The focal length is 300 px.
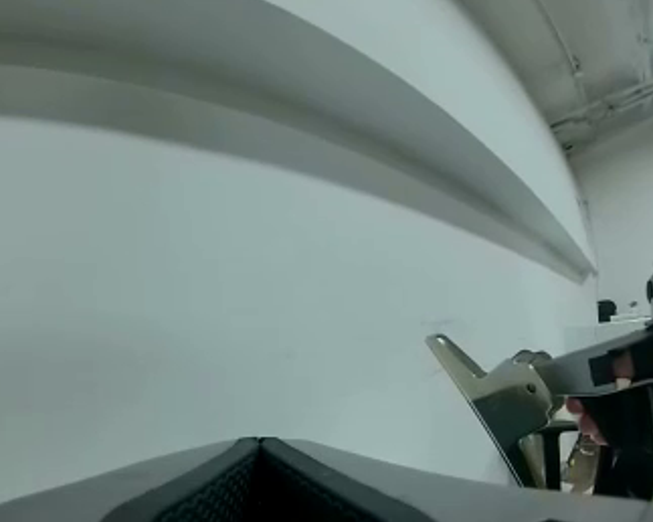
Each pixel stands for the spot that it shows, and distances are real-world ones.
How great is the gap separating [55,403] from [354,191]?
60.5 cm

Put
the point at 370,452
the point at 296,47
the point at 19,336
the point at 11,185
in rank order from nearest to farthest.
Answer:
1. the point at 19,336
2. the point at 11,185
3. the point at 296,47
4. the point at 370,452

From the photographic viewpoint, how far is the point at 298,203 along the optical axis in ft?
1.694

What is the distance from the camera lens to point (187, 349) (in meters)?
0.337

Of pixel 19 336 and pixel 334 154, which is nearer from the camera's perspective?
pixel 19 336

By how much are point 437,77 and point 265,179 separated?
1.725 feet

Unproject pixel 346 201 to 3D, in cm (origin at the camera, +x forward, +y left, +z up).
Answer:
(60.1, -4.1, 11.6)

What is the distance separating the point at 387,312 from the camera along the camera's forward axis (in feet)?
1.969

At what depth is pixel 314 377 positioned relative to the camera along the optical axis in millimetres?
453

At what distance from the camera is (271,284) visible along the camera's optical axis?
442 mm

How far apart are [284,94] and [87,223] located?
0.426 m

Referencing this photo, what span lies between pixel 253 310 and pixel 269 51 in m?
0.414

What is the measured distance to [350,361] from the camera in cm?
50.9

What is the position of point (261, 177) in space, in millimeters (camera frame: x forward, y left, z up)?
(481, 102, 138)

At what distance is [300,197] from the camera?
52.3 centimetres

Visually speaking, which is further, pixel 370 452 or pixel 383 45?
pixel 383 45

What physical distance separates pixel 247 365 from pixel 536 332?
143.2 centimetres

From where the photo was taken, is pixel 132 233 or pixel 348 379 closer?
pixel 132 233

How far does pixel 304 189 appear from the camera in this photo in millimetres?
534

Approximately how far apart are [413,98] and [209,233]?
1.608 feet

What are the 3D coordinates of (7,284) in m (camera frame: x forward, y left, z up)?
(0.216, 0.339, -0.019)

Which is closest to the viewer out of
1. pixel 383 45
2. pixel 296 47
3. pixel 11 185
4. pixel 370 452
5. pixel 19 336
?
pixel 19 336

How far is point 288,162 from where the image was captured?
52.6 cm
